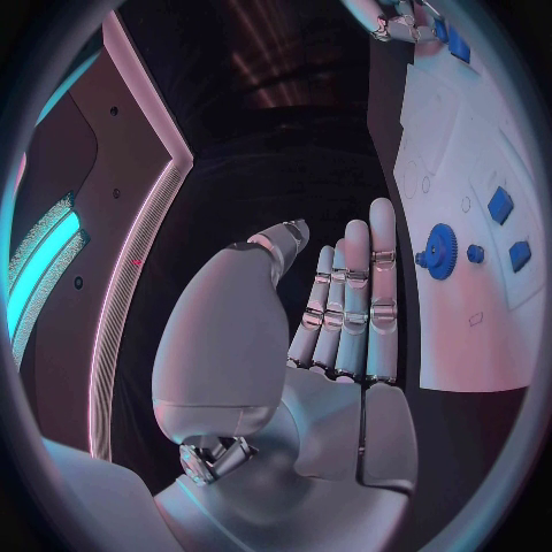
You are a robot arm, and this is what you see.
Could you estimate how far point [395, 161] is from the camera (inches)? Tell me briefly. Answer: 11.6 inches.
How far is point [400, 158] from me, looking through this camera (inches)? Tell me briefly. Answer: 10.2 inches from the camera.
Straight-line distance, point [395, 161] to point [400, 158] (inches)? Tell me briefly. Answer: That's roughly 1.6 inches.
